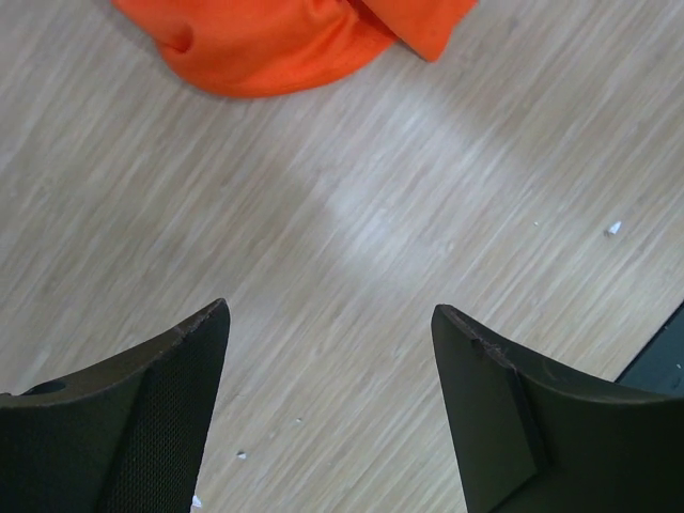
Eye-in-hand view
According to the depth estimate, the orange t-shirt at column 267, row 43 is 19.2 cm from the camera.
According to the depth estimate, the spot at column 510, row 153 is 26.6 cm from the camera.
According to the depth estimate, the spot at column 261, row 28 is 18.5 cm from the camera.
